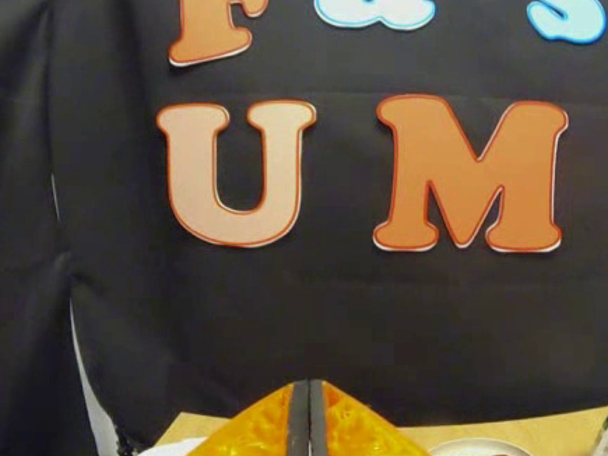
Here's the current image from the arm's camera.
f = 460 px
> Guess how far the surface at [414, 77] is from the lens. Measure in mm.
about 753 mm
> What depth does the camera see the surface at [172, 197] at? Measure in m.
about 0.886 m
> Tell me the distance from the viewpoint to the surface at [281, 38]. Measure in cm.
about 79.2 cm
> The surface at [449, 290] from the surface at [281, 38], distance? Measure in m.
about 0.631 m
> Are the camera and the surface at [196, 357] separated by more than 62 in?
no
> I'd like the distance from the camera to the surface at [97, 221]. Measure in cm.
about 93.8 cm
